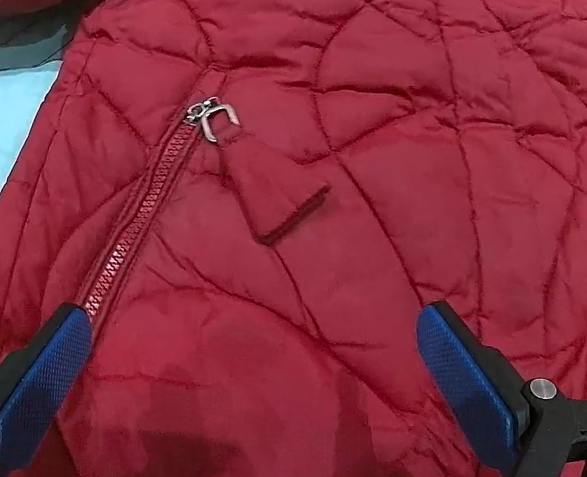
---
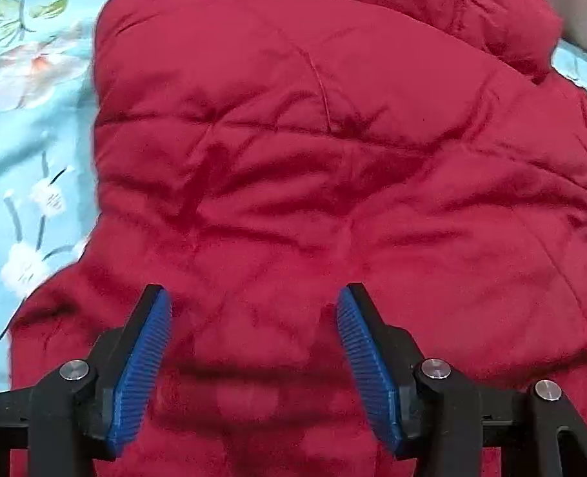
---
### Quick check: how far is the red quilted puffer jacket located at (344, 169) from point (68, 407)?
10.4 cm

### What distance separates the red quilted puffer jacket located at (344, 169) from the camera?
12.9 cm

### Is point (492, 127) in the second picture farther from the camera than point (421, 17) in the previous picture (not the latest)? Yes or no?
No

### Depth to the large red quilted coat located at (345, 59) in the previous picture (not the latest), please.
22.4 cm

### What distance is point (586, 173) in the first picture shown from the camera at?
24.0 cm

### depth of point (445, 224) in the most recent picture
13.0 cm

